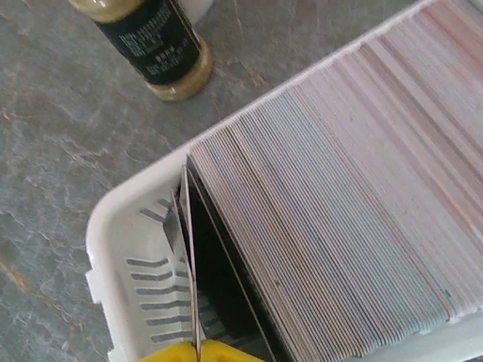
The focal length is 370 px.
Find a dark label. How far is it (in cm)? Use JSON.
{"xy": [156, 37], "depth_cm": 16.3}
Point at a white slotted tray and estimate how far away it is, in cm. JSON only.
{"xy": [131, 279], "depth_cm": 16.4}
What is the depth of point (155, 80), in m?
0.19
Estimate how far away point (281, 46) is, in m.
0.19
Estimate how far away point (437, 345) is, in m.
0.10
